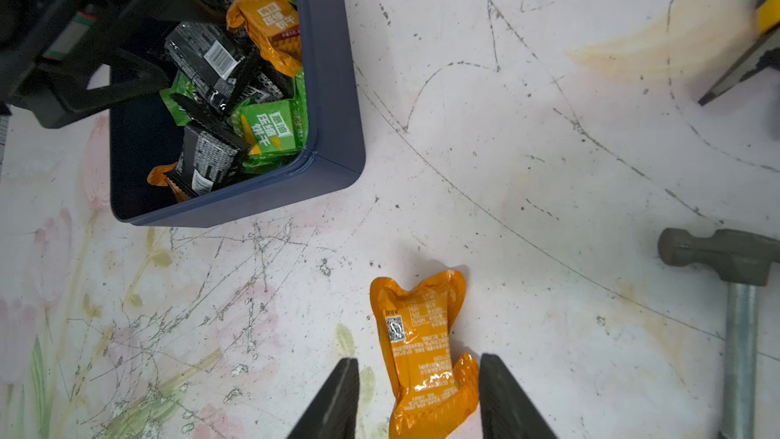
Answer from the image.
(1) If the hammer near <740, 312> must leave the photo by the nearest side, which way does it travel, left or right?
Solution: Right.
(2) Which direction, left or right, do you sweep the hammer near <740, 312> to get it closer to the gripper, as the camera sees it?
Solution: Left.
